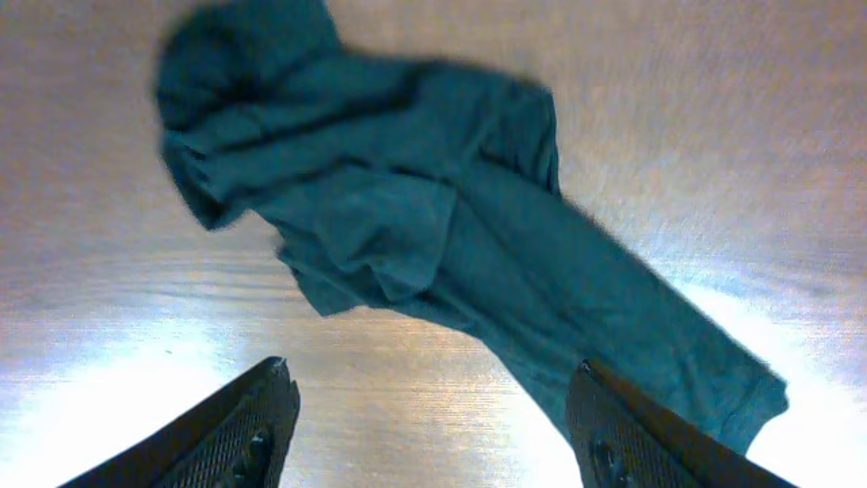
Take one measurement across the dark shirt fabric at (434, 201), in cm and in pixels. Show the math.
Actual size ~ 46.7 cm
Opposite edges: (160, 66), (766, 366)
Size in pixels = sqrt((766 - 160)**2 + (366 - 66)**2) = 676 px
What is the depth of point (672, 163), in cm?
28.8
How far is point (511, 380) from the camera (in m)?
0.320
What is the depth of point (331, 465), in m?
0.344
